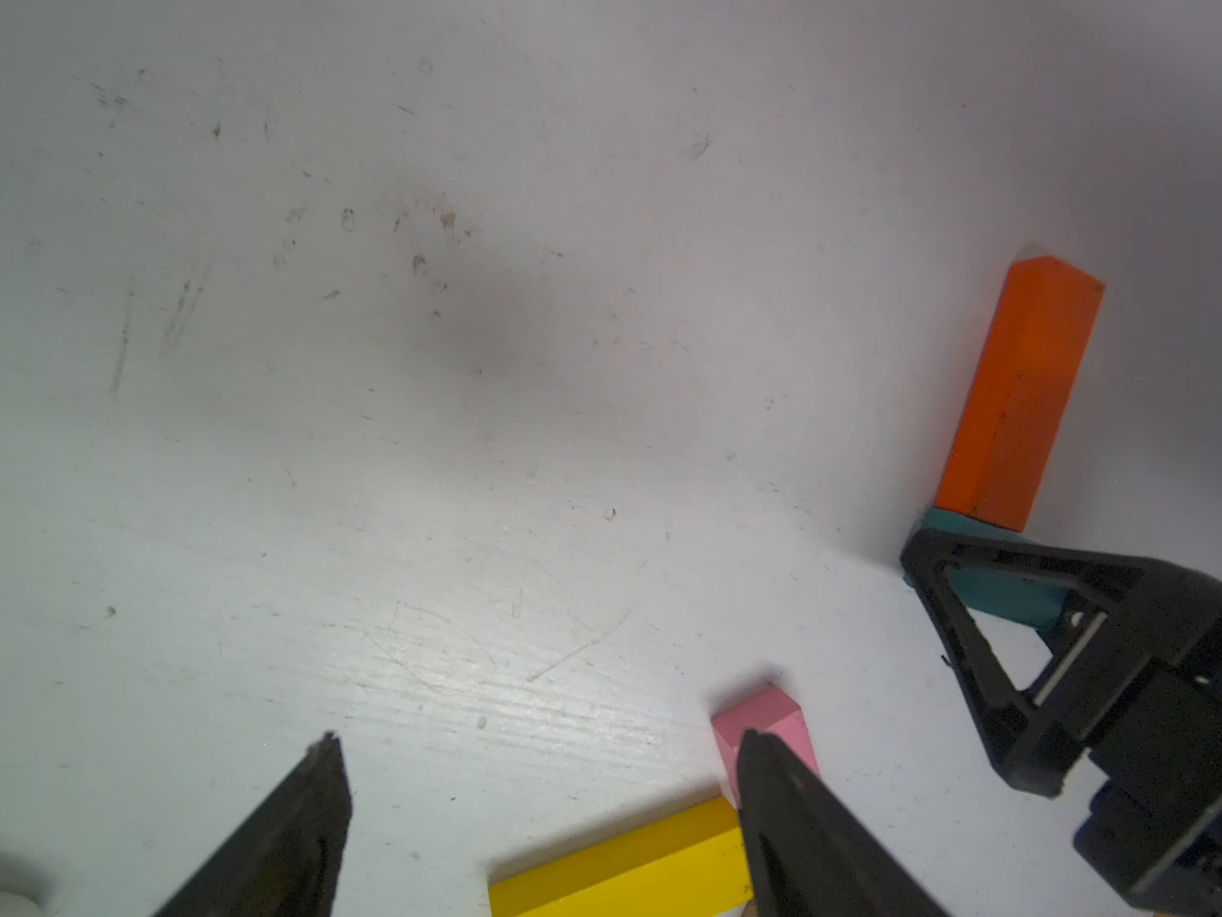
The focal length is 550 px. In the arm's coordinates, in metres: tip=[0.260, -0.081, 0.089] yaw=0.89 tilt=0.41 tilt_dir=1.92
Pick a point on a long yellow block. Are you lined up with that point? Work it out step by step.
Long yellow block: pixel (616, 876)
Going straight down, the gripper lands at: (501, 591)
Error right in the image ≈ 0.036 m
Error up in the image ≈ -0.093 m
Image right, in the arm's axes = (cos(yaw), sin(yaw)) = (cos(0.89), sin(0.89)) = (0.629, 0.777)
Image up, in the arm's axes = (-sin(yaw), cos(yaw)) = (-0.777, 0.629)
Move = error right · image right + error up · image up = 0.036 · (0.629, 0.777) + (-0.093) · (-0.777, 0.629) = (0.095, -0.031) m
Goal = tip + move = (0.260, -0.081) + (0.095, -0.031) = (0.355, -0.112) m
Length of the move = √(0.095² + (-0.031)²) = 0.100 m
Lined up (within 0.02 m)? 0.100 ≥ 0.02, so no
